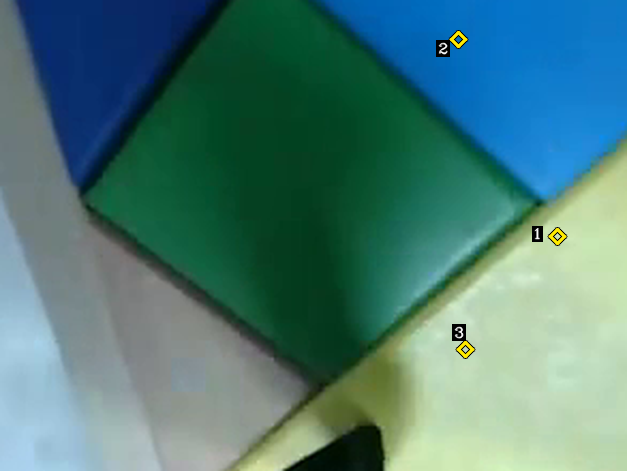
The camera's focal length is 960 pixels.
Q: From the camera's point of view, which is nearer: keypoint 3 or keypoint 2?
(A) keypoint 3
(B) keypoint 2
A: (B) keypoint 2
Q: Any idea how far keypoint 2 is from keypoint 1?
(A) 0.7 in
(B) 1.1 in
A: (B) 1.1 in
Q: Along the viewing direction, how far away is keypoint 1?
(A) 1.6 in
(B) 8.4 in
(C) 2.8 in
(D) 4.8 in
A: (D) 4.8 in
